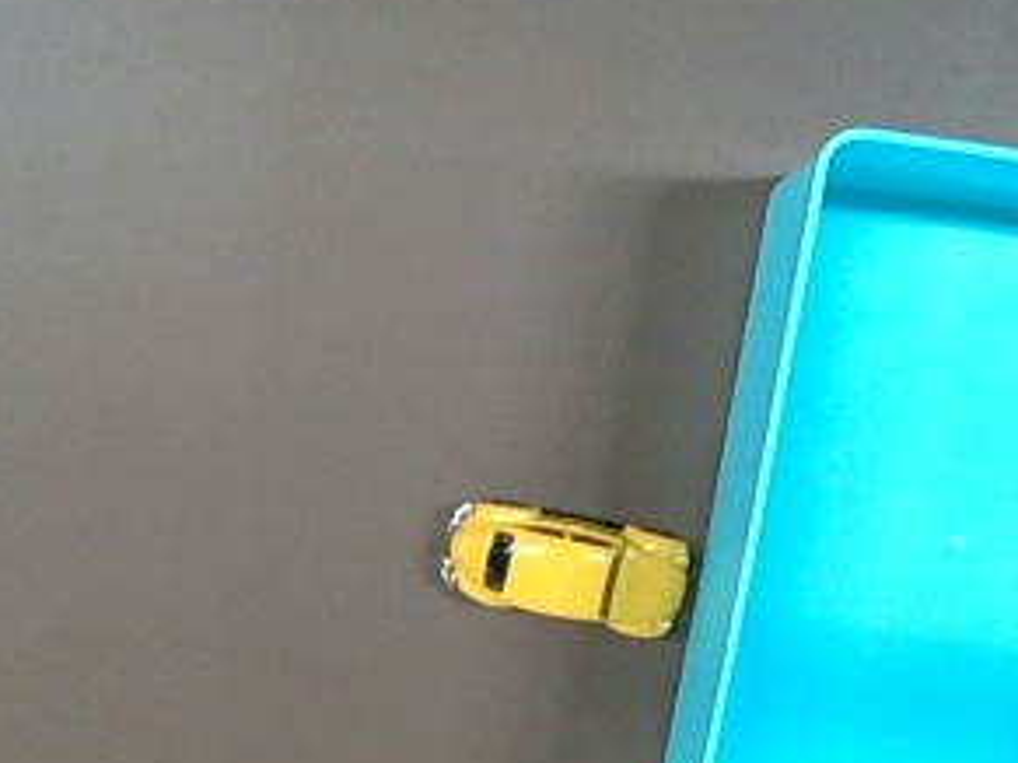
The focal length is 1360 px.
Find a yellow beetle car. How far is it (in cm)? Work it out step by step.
Position in the image: (515, 558)
Edge pixels: (447, 543), (684, 591)
Size in the image = √((684 − 447)² + (591 − 543)²) = 242 px
Actual size ≈ 10.6 cm
Depth = focal length × actual size / size in the image = 1360 × 10.6 / 242 = 59.6 cm
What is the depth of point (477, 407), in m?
0.610
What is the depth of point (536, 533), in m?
0.589
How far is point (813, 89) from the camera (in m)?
0.580
